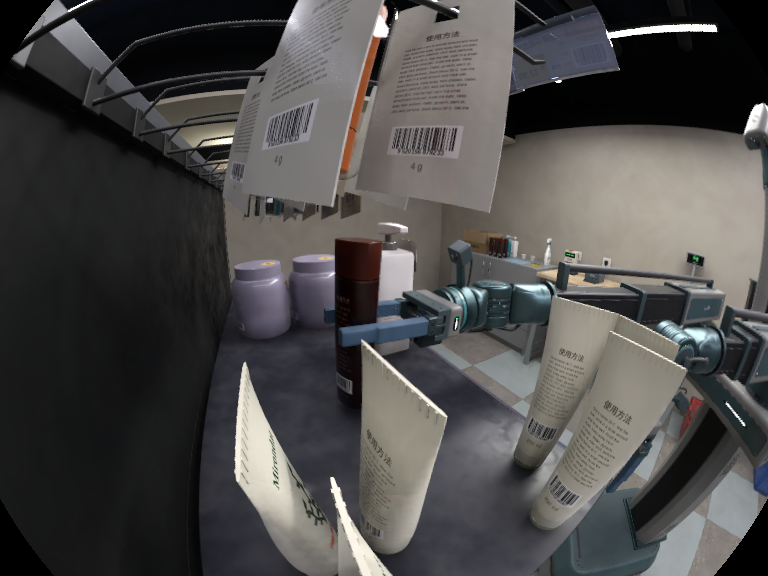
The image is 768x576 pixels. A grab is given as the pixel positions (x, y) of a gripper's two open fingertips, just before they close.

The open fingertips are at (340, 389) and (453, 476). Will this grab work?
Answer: Yes

